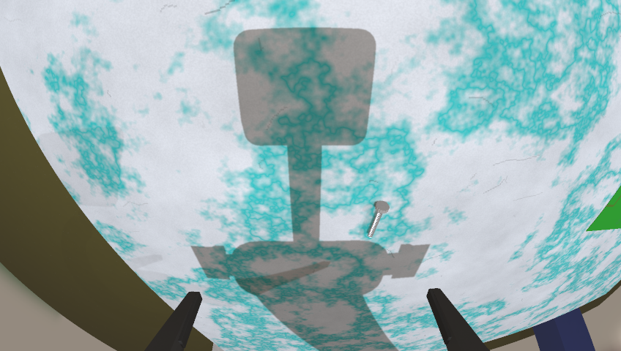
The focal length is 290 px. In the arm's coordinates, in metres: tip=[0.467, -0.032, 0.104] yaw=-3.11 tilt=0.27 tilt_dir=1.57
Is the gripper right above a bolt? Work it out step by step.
Bolt: pixel (381, 209)
Going straight down, the gripper lands at: (314, 225)
Gap right in the image ≈ 0.034 m
Gap up in the image ≈ 0.019 m
Image right, in the arm's axes = (cos(yaw), sin(yaw)) = (cos(-3.11), sin(-3.11)) = (-1.000, -0.032)
Image up, in the arm's axes = (-sin(yaw), cos(yaw)) = (0.032, -1.000)
Move = gap right × image right + gap up × image up = 0.034 × (-1.000, -0.032) + 0.019 × (0.032, -1.000) = (-0.033, -0.020) m
Goal = tip + move = (0.467, -0.032) + (-0.033, -0.020) = (0.434, -0.052) m
Distance to move = √((-0.033)² + (-0.020)²) = 0.039 m
Lined up (within 0.02 m)? 0.039 ≥ 0.02, so no
